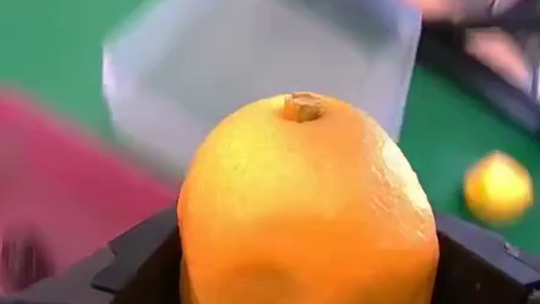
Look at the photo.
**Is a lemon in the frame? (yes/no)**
Yes.

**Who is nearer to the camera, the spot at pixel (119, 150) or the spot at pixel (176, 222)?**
The spot at pixel (176, 222).

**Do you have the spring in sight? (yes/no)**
No.

